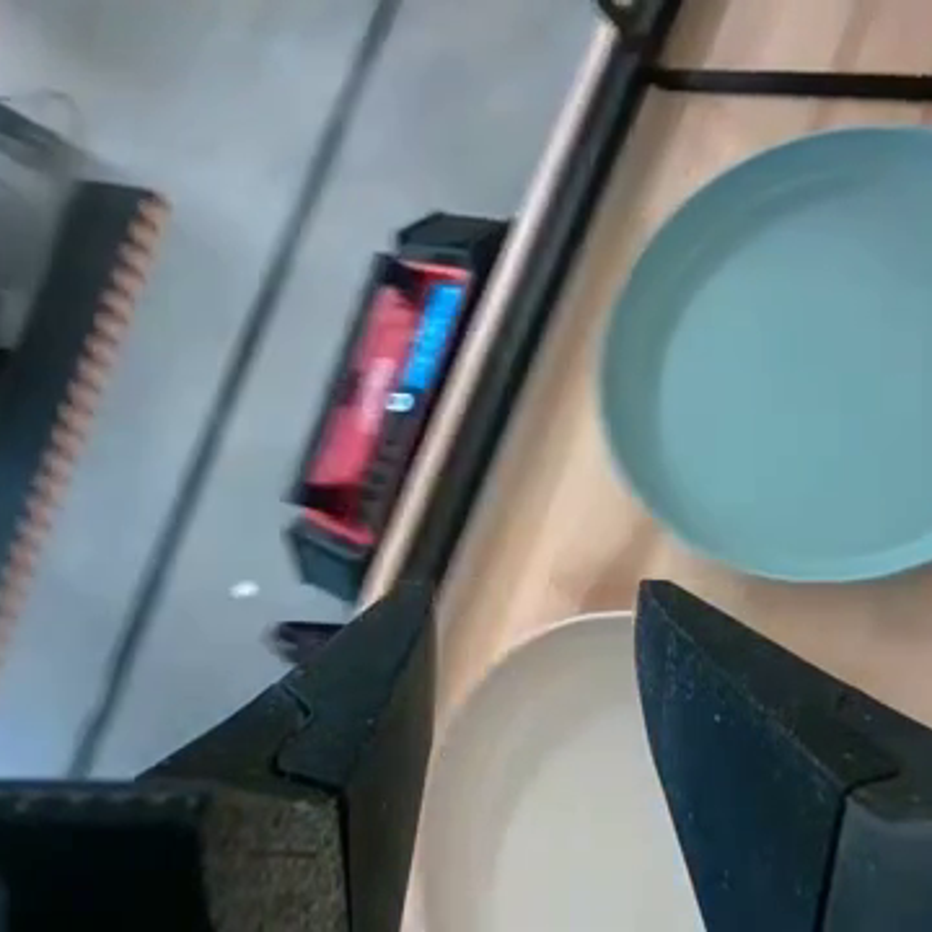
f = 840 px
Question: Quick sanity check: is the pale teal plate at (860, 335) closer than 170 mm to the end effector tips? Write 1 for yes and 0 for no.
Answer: 0

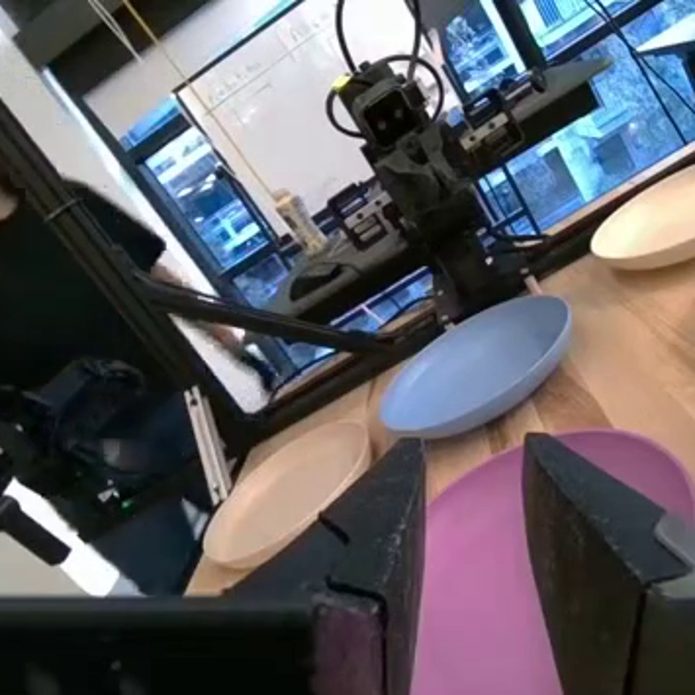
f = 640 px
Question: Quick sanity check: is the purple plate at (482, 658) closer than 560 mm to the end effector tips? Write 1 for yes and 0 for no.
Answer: 1

